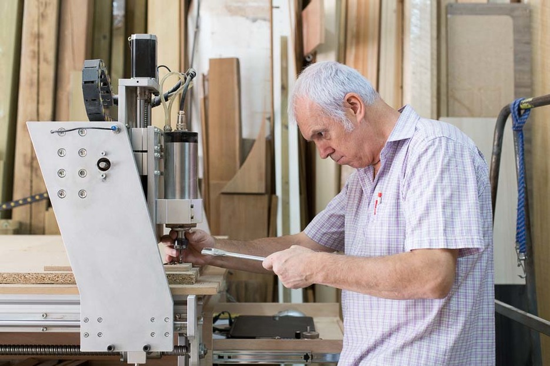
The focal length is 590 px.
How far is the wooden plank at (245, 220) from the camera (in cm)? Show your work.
Edges: (219, 217), (269, 217)
Physical size ~ 28.6 cm
Size in the image = 269 - 219 = 50 px
Distance from the camera = focal length * physical size / size in the image = 590 * 28.6 / 50 = 337.5 cm
